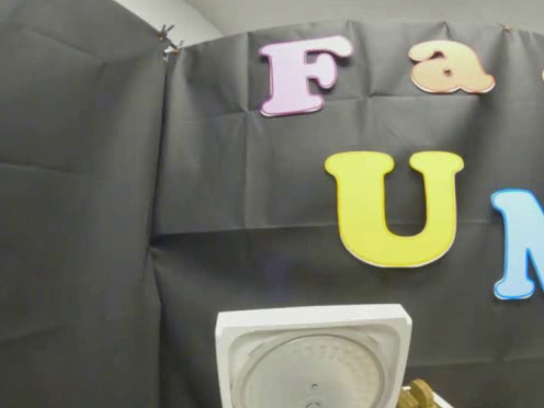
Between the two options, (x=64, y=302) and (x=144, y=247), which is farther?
(x=144, y=247)

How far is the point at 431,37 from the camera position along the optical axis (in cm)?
100.7

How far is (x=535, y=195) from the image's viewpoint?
30.45 inches

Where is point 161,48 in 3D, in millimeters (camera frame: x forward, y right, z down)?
(1308, -449, -775)

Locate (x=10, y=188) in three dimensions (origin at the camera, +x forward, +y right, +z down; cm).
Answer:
(65.0, -59.7, -8.3)

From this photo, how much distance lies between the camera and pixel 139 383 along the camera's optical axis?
0.827m

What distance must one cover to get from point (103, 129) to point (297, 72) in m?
0.646

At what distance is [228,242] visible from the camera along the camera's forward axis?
994 mm

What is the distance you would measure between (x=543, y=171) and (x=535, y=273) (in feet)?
1.085

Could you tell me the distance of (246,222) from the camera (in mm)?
999

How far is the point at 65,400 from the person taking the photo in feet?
1.977

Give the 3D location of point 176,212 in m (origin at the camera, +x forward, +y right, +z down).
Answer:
(1.067, -0.298, 0.022)

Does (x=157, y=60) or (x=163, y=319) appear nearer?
(x=163, y=319)

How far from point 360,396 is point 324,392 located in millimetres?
55

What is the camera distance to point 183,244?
1028 millimetres

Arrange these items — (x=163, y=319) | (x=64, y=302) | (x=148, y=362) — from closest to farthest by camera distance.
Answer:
(x=64, y=302), (x=148, y=362), (x=163, y=319)

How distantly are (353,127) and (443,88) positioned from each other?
1.084ft

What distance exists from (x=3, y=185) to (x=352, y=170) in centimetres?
87.5

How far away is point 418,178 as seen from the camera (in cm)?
89.0

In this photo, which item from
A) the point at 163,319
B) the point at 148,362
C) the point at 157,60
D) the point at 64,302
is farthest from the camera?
the point at 157,60

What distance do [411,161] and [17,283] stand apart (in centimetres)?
102.4

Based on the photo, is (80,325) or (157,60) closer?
(80,325)

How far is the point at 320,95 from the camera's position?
3.474 ft
